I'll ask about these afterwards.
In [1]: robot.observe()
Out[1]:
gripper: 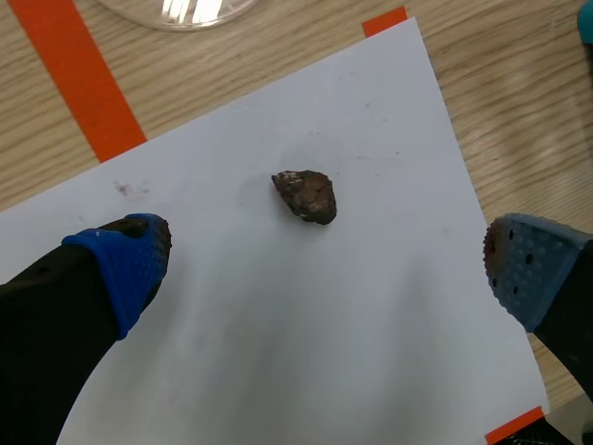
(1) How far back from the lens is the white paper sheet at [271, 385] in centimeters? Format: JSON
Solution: {"result_cm": 17.6}
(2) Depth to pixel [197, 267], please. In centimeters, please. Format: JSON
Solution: {"result_cm": 16.2}
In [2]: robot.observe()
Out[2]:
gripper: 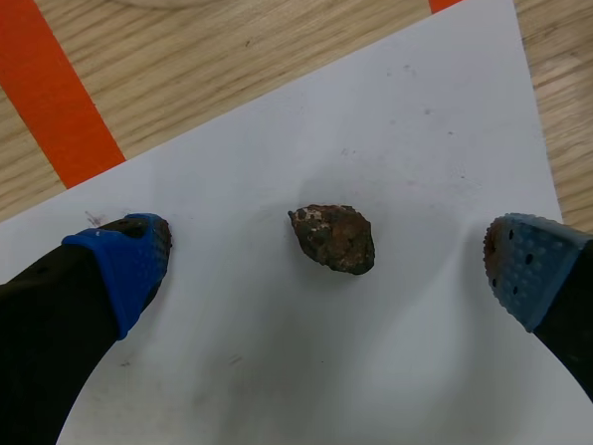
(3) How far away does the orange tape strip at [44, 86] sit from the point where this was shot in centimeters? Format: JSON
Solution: {"result_cm": 10.8}
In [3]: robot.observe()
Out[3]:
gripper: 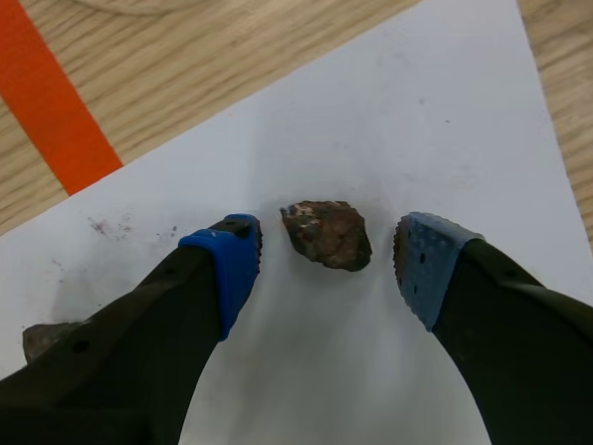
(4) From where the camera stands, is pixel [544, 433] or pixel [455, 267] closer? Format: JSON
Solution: {"result": "pixel [544, 433]"}
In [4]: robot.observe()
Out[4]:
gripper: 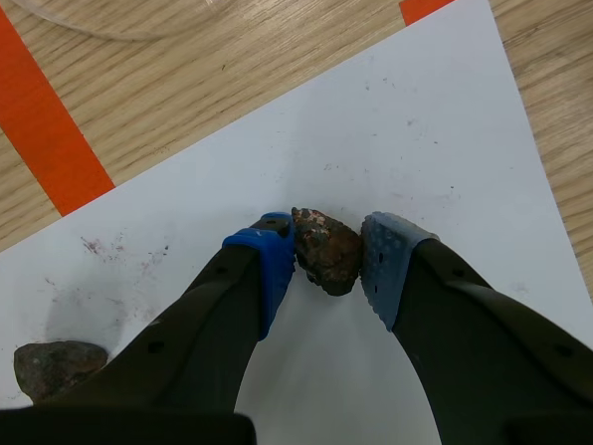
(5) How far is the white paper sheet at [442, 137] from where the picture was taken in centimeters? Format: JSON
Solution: {"result_cm": 11.7}
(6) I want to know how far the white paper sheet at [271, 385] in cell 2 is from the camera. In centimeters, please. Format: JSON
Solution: {"result_cm": 13.9}
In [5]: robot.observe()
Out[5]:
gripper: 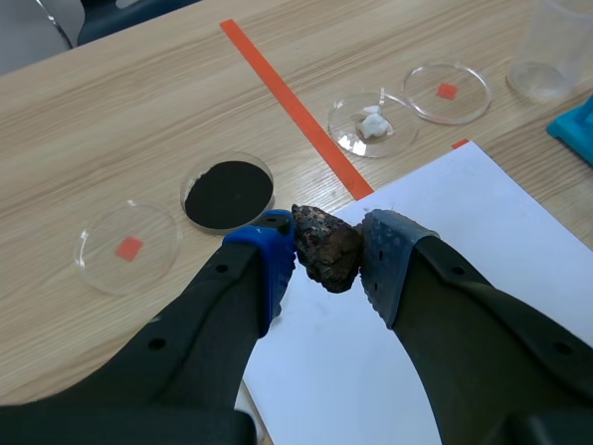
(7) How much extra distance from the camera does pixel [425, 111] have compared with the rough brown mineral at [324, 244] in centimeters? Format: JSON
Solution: {"result_cm": 26.7}
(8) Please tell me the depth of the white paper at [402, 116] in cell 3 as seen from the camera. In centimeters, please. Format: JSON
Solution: {"result_cm": 11.5}
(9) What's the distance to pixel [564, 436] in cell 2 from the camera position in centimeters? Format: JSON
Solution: {"result_cm": 15.6}
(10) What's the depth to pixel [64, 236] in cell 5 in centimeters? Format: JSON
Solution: {"result_cm": 35.8}
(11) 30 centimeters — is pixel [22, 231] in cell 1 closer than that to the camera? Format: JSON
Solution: {"result": true}
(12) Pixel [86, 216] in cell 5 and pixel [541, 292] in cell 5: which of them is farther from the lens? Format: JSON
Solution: {"result": "pixel [86, 216] in cell 5"}
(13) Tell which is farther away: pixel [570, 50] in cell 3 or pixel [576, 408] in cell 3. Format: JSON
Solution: {"result": "pixel [570, 50] in cell 3"}
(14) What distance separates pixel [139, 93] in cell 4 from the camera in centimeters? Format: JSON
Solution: {"result_cm": 11.3}
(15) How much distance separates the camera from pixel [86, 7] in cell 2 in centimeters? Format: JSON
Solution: {"result_cm": 10.4}
